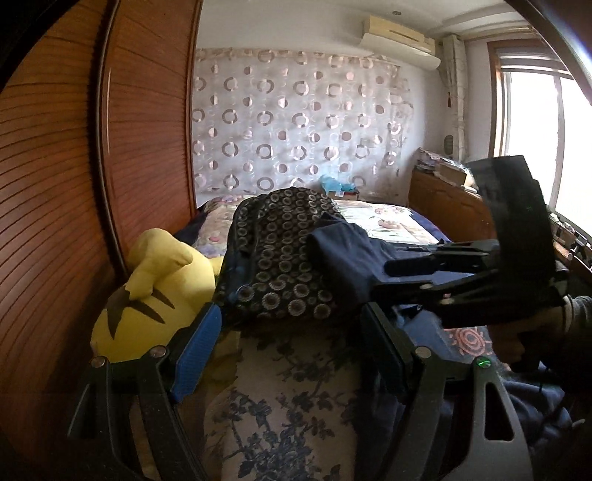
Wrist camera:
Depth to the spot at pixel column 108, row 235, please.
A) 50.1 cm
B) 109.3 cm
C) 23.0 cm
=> A) 50.1 cm
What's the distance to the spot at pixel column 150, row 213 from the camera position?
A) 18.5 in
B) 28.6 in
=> B) 28.6 in
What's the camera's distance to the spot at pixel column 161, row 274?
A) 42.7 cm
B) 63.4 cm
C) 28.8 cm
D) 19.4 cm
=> A) 42.7 cm
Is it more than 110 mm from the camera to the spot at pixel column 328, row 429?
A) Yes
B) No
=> A) Yes
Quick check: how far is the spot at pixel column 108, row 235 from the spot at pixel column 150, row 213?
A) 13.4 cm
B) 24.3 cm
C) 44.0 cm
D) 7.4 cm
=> B) 24.3 cm
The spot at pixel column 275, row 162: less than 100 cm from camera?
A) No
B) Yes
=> A) No
